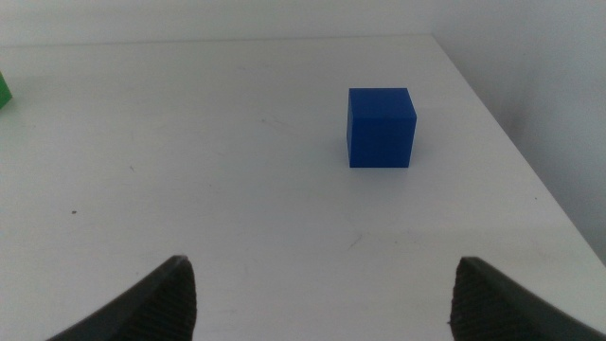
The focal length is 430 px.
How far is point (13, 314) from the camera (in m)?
0.261
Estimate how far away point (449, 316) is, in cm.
25.5
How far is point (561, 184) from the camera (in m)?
0.532
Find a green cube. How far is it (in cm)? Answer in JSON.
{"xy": [5, 93], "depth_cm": 46.4}
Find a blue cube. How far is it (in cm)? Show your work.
Location: (382, 115)
Edges: (381, 88), (381, 167)
Size in the image = 167 − 88 = 79 px
Physical size ≈ 6.9 cm
Distance from the camera = focal length × physical size ÷ size in the image = 430 × 6.9 ÷ 79 = 37.6 cm
